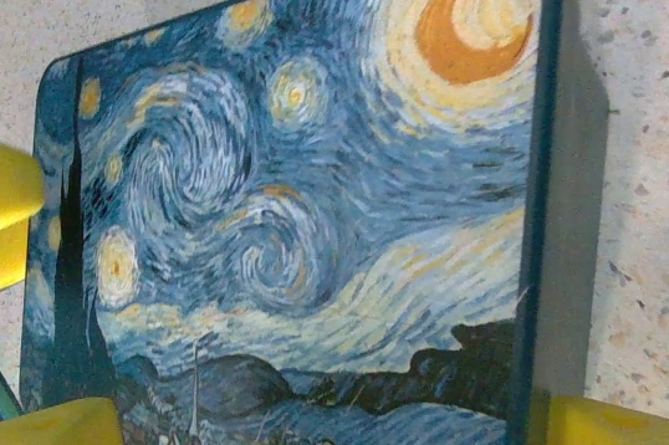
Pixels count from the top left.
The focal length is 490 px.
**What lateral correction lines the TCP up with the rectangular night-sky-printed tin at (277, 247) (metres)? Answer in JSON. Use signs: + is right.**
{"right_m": -0.010}

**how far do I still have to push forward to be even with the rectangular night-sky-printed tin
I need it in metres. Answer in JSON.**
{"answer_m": 0.022}

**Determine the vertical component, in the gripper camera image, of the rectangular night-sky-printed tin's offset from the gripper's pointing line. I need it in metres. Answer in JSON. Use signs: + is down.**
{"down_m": -0.026}

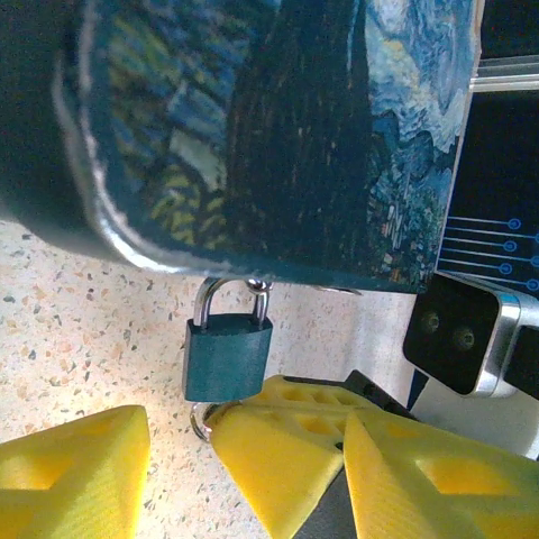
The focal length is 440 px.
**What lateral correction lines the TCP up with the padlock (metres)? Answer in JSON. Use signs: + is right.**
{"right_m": -0.006}

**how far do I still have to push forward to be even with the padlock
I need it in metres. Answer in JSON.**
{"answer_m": 0.030}

